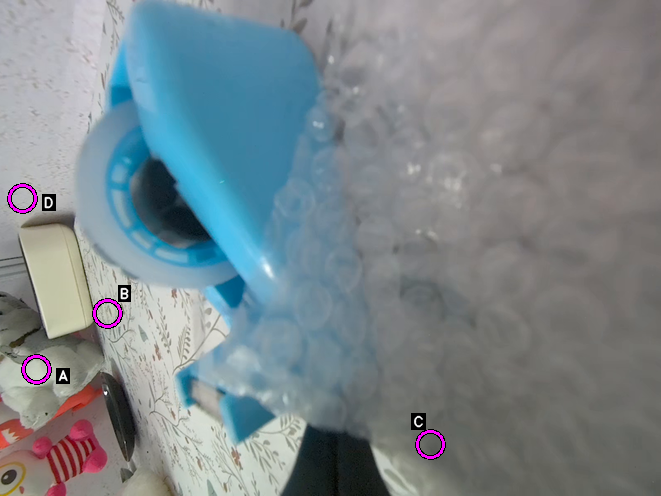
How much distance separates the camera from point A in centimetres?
52.3
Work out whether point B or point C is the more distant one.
point B
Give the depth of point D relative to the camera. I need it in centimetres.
45.5
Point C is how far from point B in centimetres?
54.7
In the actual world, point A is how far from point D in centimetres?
29.4
